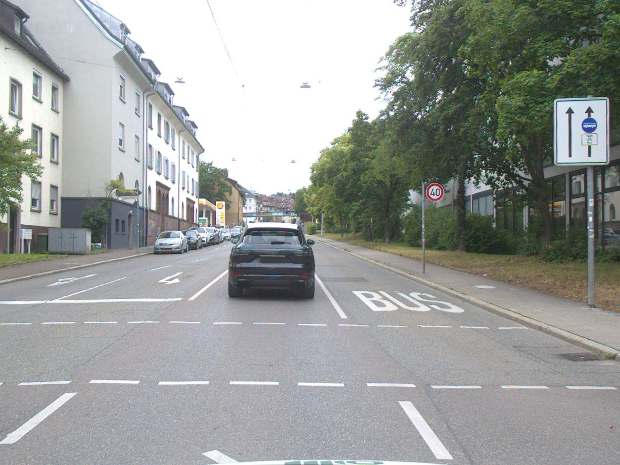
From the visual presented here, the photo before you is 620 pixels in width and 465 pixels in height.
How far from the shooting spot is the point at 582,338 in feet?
29.8

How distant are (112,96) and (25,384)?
114ft

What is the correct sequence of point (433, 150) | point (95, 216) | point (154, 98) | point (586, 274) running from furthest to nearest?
point (154, 98)
point (95, 216)
point (433, 150)
point (586, 274)

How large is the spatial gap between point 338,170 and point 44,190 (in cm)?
2756

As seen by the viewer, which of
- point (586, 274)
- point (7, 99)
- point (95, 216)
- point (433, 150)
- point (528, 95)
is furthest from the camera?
point (95, 216)

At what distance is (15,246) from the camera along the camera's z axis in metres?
31.8

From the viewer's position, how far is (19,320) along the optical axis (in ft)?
35.8

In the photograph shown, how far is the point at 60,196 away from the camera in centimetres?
3783

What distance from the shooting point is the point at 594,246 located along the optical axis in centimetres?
2144

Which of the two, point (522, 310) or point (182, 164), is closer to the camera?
point (522, 310)

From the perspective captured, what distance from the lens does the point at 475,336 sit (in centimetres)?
957

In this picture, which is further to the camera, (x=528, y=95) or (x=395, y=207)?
(x=395, y=207)

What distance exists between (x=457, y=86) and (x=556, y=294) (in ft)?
36.4

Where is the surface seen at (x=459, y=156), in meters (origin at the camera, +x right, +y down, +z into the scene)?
(6.04, -2.91, 25.33)

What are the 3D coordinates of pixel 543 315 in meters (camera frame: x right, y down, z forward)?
(4.21, 1.43, 11.33)

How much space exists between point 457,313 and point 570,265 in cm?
825

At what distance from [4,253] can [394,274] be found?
63.8 ft

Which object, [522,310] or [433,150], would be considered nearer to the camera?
[522,310]

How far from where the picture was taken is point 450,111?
71.5ft

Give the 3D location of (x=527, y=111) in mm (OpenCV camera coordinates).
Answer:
(4856, -2574, 13992)

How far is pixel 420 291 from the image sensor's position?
55.6 feet

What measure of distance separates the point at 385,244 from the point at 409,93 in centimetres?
2073

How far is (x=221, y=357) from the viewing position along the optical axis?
7.67m
